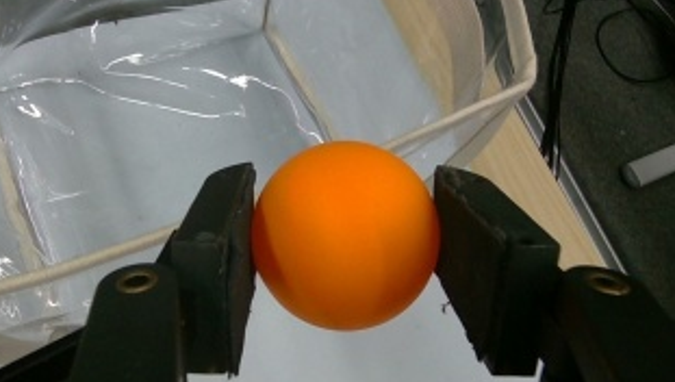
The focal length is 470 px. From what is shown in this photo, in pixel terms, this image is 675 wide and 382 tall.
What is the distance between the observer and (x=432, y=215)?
0.303ft

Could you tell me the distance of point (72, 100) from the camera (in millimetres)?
349

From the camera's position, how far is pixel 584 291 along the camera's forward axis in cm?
6.6

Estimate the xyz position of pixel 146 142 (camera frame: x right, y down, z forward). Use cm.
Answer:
(-14.9, -3.8, 35.6)

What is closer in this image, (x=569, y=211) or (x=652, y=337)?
(x=652, y=337)

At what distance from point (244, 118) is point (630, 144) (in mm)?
1322

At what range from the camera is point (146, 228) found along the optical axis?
0.337 meters

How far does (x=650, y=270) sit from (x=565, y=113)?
0.451 meters

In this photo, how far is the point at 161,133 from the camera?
36.1 cm

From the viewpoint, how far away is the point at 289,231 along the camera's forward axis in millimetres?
85

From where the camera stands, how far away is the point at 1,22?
305 millimetres

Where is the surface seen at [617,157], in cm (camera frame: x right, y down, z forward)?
(76.0, -9.3, 133.3)

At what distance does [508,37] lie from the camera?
21.9cm

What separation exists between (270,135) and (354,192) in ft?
1.017

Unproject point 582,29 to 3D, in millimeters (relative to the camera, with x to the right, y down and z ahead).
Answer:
(737, -489, 1455)

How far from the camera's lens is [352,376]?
0.347m

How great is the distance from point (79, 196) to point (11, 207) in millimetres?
44

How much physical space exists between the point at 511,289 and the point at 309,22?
1.304 feet

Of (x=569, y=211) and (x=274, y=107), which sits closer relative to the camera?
(x=274, y=107)

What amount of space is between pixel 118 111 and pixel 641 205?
136.2 cm

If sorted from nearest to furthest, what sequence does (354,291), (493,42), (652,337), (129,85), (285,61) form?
1. (652,337)
2. (354,291)
3. (493,42)
4. (129,85)
5. (285,61)

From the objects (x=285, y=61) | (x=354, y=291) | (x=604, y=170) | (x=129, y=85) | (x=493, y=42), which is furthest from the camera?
(x=604, y=170)
